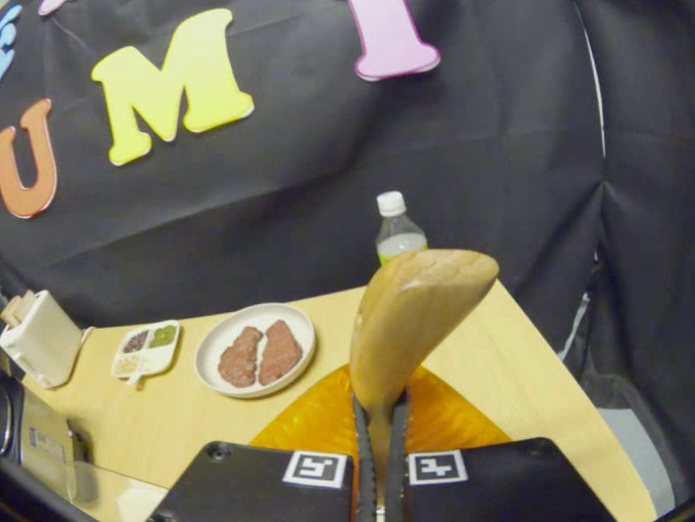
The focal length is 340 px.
Prompt: Depth reading at pixel (134, 224)? A rough figure will do. Reply in plain English.
Response: The depth is 25 inches.

Prompt: Is pixel (434, 16) at a shallower depth than pixel (159, 280)?
Response: yep

Prompt: Of the spot @ (413, 315) and pixel (163, 253), which has the smaller depth? Reply in plain English.
Response: the spot @ (413, 315)

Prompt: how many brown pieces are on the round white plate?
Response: There are two brown pieces on the round plate.

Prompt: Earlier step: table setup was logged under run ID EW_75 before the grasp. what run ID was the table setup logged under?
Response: EW_75

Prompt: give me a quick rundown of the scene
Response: A gripper with orange-yellow fingers is holding a wooden-looking item over a light wood table. On the table are a white toaster, a divided dish, a round plate with brown meat-like pieces and a clear bottle with a white cap. Behind it hangs a black backdrop with big colorful letters.

Prompt: I'd like to know the distance between pixel (134, 224) and the spot @ (413, 315). A rough figure will do. Reply in plain English.
Response: 29 inches or so.

